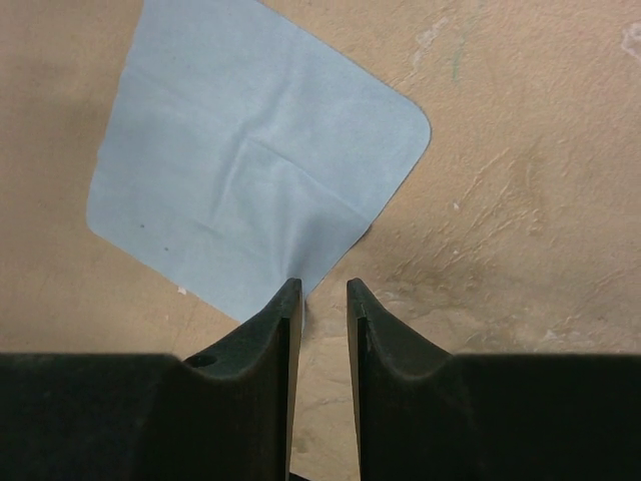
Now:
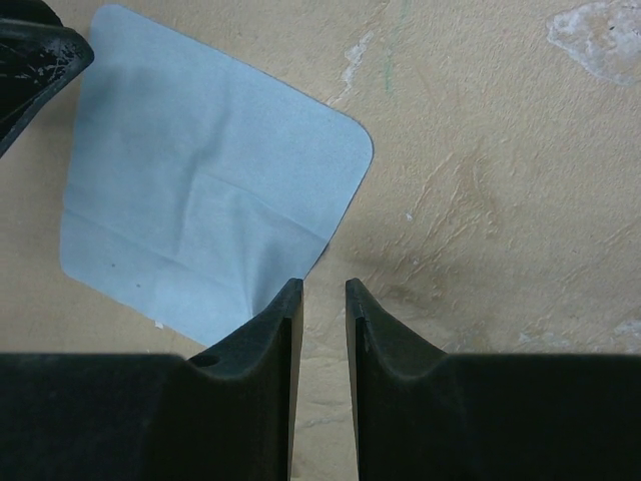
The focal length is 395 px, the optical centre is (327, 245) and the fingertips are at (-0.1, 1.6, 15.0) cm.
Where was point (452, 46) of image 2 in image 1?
[525, 42]
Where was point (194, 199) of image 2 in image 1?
[239, 167]
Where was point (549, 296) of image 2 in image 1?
[581, 296]
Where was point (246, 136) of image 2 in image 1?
[303, 109]
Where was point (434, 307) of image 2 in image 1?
[467, 297]
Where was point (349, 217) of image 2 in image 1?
[395, 201]
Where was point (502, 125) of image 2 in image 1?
[562, 126]
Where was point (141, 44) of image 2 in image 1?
[202, 2]
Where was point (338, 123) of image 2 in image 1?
[398, 106]
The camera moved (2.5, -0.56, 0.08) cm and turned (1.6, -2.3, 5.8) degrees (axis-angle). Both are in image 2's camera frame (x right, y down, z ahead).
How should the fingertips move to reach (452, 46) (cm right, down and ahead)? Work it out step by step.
Same point in image 1: (525, 42)
Lens distortion: small
Without the rotation = (525, 42) rotated by (-1.6, 2.3, -5.8) degrees = (521, 32)
Parallax in x = 521 - 452 = 69 px
Pixels from centre = 521 - 327 = 194 px
Depth = (focal length * move right - pixels from centre * move ahead) / parallax = (395 * 2.5 - 194 * 0.08) / 69 = (987.5 - 15.52) / 69 = 971.98 / 69 = 14.1 cm
Right of the camera = (x - centre x) * depth / focal length = (452 - 327) * 14.1 / 395 = 4.5 cm
Down from the camera = (y - centre y) * depth / focal length = (46 - 245) * 14.1 / 395 = -7.1 cm
Offset = (right, down, depth) - fingertips = (4.5, -7.1, 14.1) - (-0.1, 1.6, 15.0) = (4.6, -8.7, -0.9) cm
Is that point where the fingertips would close? no
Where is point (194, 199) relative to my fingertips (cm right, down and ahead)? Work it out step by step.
Same point in image 1: (239, 167)
Lens distortion: small
Without the rotation = (239, 167) rotated by (-1.6, 2.3, -5.8) degrees = (249, 187)
Parallax in x = 249 - 194 = 55 px
Pixels from centre = 249 - 327 = -78 px
Depth = (focal length * move right - pixels from centre * move ahead) / parallax = (395 * 2.5 - (-78) * 0.08) / 55 = (987.5 - (-6.24)) / 55 = 993.74 / 55 = 18.1 cm
Right of the camera = (x - centre x) * depth / focal length = (194 - 327) * 18.1 / 395 = -6.1 cm
Down from the camera = (y - centre y) * depth / focal length = (199 - 245) * 18.1 / 395 = -2.1 cm
Offset = (right, down, depth) - fingertips = (-6.1, -2.1, 18.1) - (-0.1, 1.6, 15.0) = (-6.0, -3.7, 3.1) cm
Is that point where the fingertips would close? no
